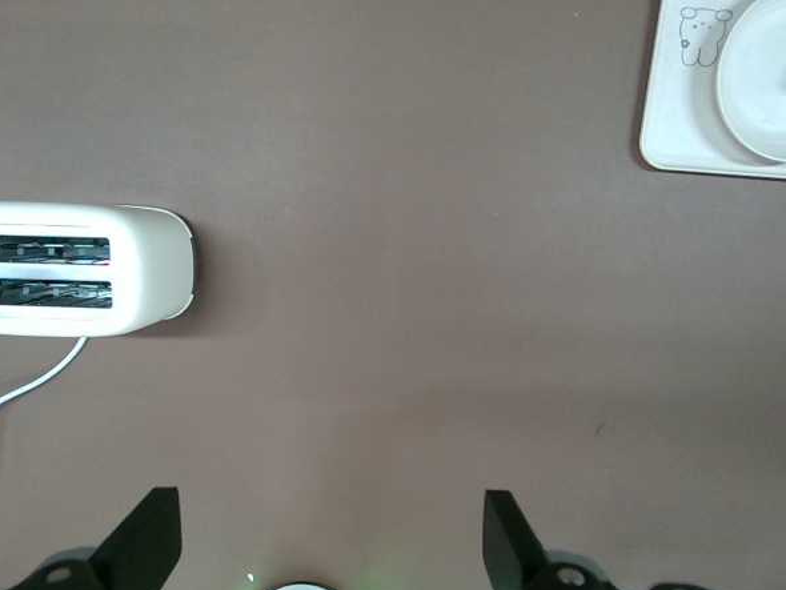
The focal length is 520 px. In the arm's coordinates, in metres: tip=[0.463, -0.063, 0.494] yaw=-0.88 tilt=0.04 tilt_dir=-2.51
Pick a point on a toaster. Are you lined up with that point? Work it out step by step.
Toaster: at (61, 267)
Going straight down, the gripper lands at: (357, 324)
Offset right in the picture ≈ -0.280 m
Offset up in the picture ≈ 0.081 m
Picture right, in the arm's axes = (cos(yaw), sin(yaw)) = (cos(-0.88), sin(-0.88)) = (0.637, -0.771)
Picture up, in the arm's axes = (-sin(yaw), cos(yaw)) = (0.771, 0.637)
Move = offset right × picture right + offset up × picture up = -0.280 × (0.637, -0.771) + 0.081 × (0.771, 0.637) = (-0.116, 0.267) m
Target = tip + move = (0.463, -0.063) + (-0.116, 0.267) = (0.347, 0.204) m
Distance to move = √((-0.116)² + 0.267²) = 0.291 m
Lined up (within 0.02 m)? 0.291 ≥ 0.02, so no
